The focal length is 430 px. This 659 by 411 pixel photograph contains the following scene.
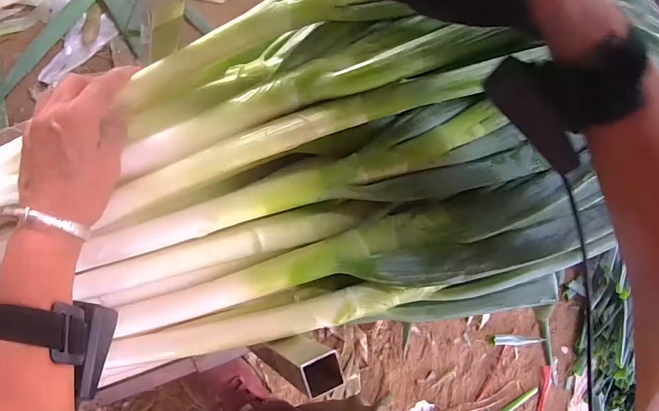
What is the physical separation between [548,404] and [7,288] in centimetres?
124.0

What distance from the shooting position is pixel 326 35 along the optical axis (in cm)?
31.8

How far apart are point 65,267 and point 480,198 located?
0.965 feet

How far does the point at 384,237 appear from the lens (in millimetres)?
312

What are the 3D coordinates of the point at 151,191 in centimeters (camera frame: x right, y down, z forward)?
(-12.4, -1.0, 28.2)

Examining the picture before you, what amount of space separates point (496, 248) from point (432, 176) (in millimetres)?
73

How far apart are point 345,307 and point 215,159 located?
0.141 meters

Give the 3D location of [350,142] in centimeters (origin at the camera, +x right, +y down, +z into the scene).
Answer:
(1.6, -4.5, 31.0)

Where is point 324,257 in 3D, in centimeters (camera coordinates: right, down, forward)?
(-0.3, 3.7, 30.8)

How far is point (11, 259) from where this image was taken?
0.665ft

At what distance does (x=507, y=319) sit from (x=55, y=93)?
994mm

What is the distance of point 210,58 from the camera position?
298 millimetres

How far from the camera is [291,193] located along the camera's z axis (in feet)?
1.002

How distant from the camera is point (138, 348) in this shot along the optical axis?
299 mm

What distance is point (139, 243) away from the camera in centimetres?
28.9

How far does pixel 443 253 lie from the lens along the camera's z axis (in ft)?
1.007

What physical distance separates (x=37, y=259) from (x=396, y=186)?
24.7 centimetres

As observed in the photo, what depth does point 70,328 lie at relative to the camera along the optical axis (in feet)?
0.670
